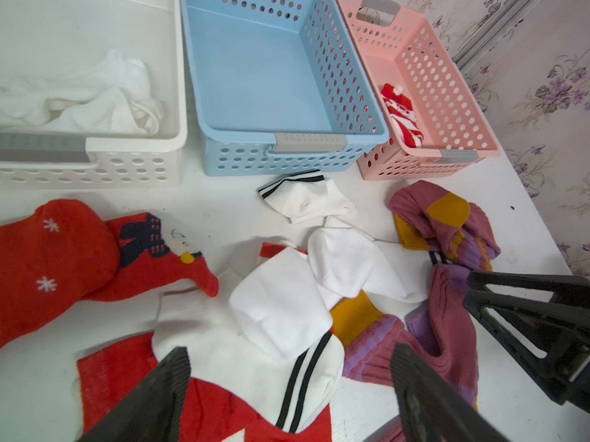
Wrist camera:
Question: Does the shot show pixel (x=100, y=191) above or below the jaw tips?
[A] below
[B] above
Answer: B

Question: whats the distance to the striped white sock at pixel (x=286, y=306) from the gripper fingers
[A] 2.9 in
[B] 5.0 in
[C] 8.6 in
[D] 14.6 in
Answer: B

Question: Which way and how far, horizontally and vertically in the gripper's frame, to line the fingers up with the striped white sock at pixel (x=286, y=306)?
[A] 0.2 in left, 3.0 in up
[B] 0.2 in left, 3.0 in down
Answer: B

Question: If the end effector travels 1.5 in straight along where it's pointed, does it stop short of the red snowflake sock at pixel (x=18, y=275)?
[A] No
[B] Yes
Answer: B

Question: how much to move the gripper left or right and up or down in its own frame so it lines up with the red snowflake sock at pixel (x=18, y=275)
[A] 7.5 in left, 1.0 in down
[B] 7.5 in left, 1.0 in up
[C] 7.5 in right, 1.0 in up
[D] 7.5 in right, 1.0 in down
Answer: A

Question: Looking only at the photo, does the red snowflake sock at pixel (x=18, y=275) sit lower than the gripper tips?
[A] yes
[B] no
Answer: B

